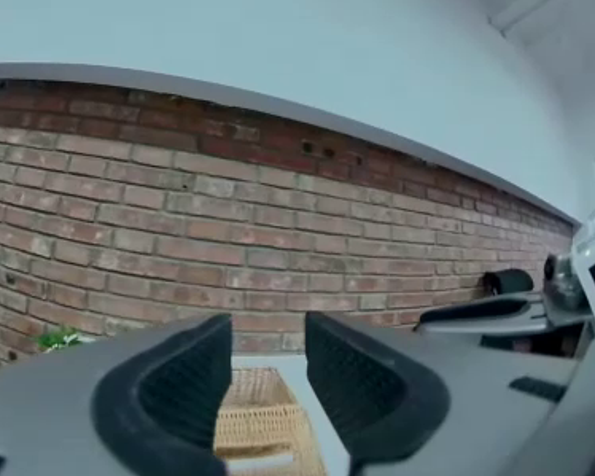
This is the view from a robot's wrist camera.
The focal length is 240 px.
Prompt: Identify whichever of the point at <140, 105> and the point at <256, 413> lies farther from the camera.
Response: The point at <140, 105>

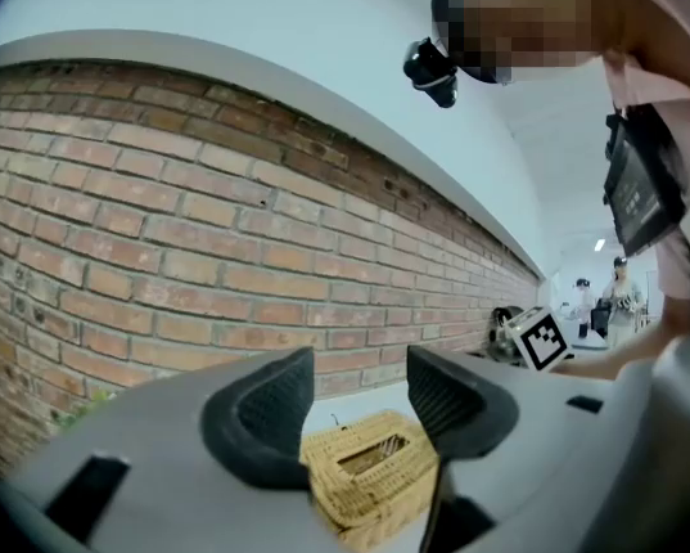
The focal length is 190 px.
Prompt: Identify whichever of the point at <443, 367> and the point at <500, 273> lies farther from the camera.
Response: The point at <500, 273>

